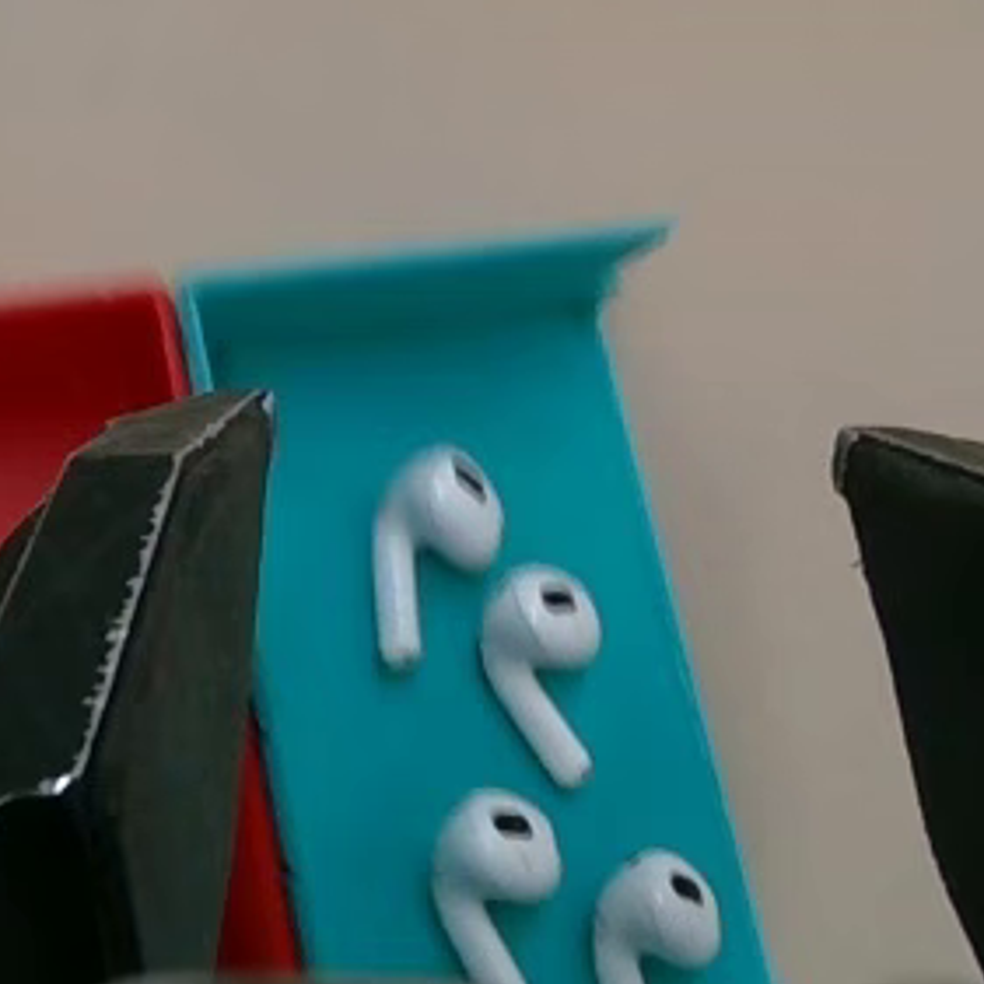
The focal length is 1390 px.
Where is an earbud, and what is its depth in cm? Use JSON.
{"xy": [541, 621], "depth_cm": 19.2}
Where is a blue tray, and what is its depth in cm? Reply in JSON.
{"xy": [348, 754], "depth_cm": 18.3}
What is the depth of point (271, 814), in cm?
17.9
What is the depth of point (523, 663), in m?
0.191
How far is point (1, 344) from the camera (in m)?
0.179
